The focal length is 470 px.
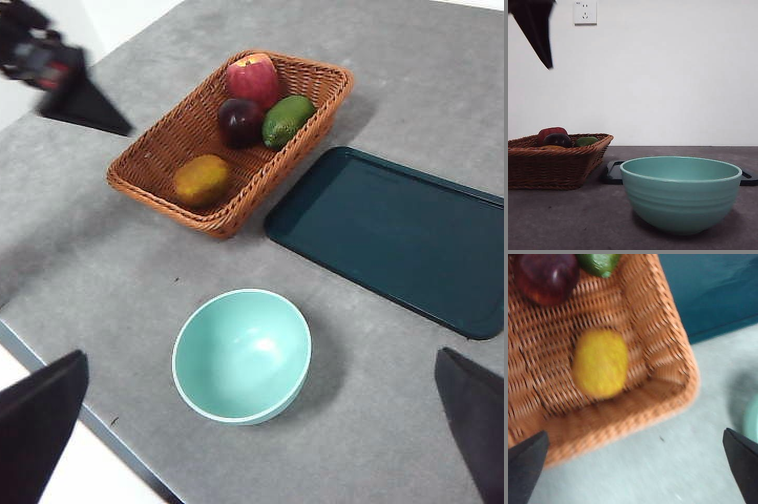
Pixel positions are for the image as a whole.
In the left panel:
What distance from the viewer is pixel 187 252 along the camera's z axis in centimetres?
54.5

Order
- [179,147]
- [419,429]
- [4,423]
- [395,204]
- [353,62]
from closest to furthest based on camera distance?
[4,423], [419,429], [395,204], [179,147], [353,62]

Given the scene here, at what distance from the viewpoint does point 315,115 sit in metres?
0.55

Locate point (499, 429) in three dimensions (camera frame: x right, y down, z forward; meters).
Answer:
(0.049, 0.035, 0.093)

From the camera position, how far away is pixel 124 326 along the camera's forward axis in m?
0.50

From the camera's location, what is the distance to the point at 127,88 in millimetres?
784

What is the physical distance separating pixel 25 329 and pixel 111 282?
0.338ft

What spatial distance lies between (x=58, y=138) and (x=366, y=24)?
0.52 m

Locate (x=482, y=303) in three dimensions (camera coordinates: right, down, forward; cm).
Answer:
(21.0, 4.6, 42.9)

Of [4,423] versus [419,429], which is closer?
[4,423]

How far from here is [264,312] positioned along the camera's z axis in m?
0.43

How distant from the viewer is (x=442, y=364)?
11.7 cm

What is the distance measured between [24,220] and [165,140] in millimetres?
220

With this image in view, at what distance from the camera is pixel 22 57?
403mm

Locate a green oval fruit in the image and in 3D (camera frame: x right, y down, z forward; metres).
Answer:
[286,120], at (0.042, -0.156, 0.560)

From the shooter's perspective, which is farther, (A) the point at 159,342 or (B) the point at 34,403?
(A) the point at 159,342

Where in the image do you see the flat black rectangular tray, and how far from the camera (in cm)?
[411, 239], 48.7 cm

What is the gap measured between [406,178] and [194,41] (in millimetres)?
496

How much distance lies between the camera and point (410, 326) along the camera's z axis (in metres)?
0.43

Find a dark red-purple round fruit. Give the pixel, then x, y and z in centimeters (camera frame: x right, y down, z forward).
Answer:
[240, 120], at (-1.3, -16.0, 57.5)

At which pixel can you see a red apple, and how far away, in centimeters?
(253,77), 60.2 centimeters
